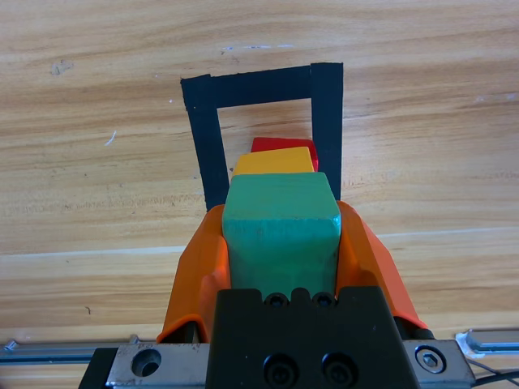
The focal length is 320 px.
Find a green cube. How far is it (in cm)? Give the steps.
Position in the image: (280, 231)
Edges: (225, 237), (340, 233)
Apparent size = sqrt((340 - 225)^2 + (237 - 233)^2) = 115 px
Actual size ≈ 4.0 cm
Distance from the camera = focal length * actual size / apparent size = 320 * 4.0 / 115 = 11.1 cm
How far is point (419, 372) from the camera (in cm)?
6.9
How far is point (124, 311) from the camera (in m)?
0.305
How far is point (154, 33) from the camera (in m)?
0.192
